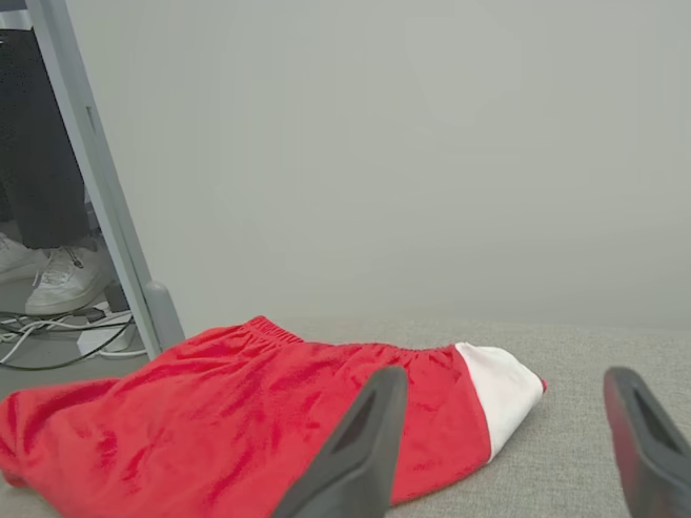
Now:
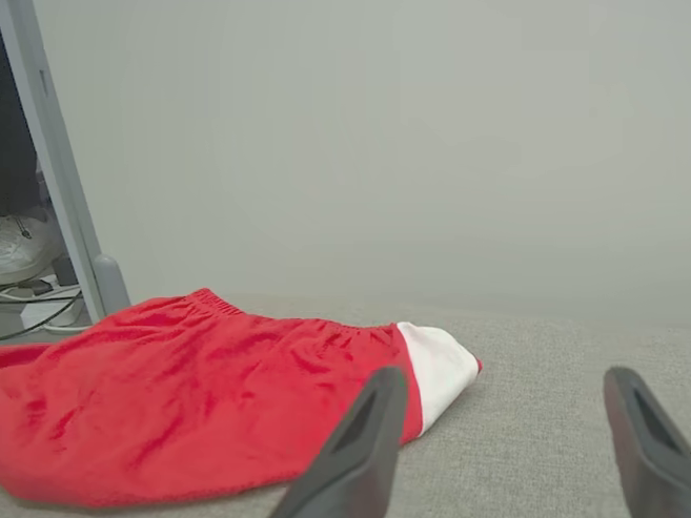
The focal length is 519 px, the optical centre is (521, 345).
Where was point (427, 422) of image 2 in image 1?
[495, 448]
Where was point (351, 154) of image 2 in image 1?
[390, 170]
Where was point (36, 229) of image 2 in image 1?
[87, 258]
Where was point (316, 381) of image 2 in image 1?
hidden
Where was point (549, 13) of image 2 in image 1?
[584, 14]
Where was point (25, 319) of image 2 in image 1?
[81, 347]
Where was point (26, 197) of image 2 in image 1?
[77, 227]
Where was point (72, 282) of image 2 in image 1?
[123, 308]
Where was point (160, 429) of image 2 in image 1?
[230, 465]
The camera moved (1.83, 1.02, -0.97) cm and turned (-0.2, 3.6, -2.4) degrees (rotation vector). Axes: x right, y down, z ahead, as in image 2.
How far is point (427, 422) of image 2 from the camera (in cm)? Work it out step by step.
Match in image 1: (495, 448)
Lens distortion: small
Corrected for the turn = (495, 448) rotated by (0.2, -3.6, 2.4) degrees = (458, 445)
Disparity in x = 458 - 427 = 31 px
Pixels from centre = 458 - 521 = -63 px
Depth = (focal length * move right - pixels from centre * move ahead) / disparity = (519 * 1.83 - (-63) * (-0.97)) / 31 = (949.77 - 61.11) / 31 = 888.66 / 31 = 28.7 cm
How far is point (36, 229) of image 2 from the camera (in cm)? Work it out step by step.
Match in image 1: (87, 258)
Lens distortion: too large to triangulate
Depth by eye ~ 120.6 cm
